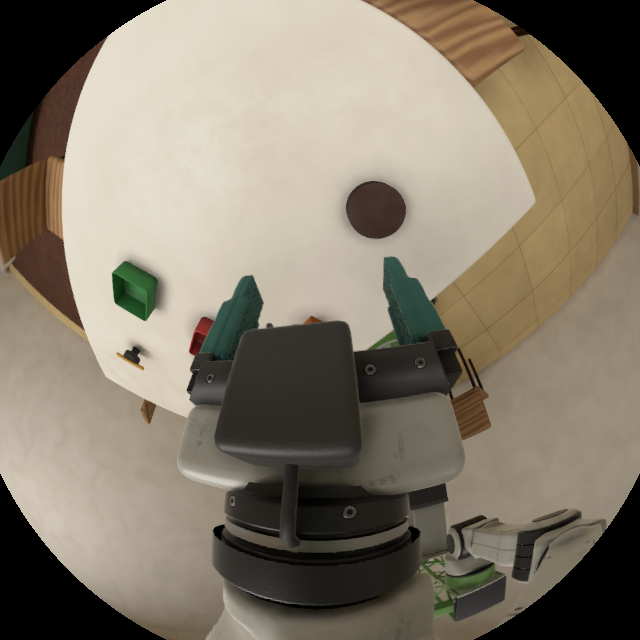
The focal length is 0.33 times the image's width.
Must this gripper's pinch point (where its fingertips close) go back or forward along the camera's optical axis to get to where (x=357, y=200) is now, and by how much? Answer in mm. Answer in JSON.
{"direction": "forward", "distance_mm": 84}

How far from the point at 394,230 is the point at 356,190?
7.7 cm

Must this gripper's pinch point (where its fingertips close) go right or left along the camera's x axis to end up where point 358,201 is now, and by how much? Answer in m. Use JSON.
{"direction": "right", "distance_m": 0.049}

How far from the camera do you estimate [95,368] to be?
1737 millimetres

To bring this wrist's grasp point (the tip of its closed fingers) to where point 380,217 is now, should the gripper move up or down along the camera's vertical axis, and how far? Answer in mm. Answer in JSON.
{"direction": "up", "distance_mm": 107}

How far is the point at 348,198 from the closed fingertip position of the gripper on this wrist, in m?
0.17

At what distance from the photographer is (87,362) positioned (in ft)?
5.48

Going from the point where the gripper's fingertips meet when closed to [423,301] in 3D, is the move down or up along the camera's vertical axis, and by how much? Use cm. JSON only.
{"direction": "down", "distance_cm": 2.0}

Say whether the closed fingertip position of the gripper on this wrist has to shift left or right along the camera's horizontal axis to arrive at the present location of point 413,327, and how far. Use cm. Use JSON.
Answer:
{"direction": "right", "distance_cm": 4.4}

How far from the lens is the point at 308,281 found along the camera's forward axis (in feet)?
1.15

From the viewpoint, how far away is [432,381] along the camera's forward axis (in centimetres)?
6.1

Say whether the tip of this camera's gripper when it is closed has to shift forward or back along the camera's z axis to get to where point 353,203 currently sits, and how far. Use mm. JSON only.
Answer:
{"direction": "forward", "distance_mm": 87}

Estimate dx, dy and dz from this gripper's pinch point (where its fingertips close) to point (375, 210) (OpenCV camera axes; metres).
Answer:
(0.073, -0.113, 0.092)

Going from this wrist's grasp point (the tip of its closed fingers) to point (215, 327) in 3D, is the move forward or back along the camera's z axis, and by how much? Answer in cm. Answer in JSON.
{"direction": "back", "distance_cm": 4.3}

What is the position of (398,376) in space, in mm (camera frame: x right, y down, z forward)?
(25, 18, 65)

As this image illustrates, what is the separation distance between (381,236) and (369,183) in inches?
3.02

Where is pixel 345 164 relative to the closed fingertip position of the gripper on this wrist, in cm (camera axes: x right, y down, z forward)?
(3.3, -16.9, 6.6)

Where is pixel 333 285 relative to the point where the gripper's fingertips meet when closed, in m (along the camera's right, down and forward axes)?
(0.023, -0.029, 0.201)

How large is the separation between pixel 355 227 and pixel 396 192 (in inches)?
2.91

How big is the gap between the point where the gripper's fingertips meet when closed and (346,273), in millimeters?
195
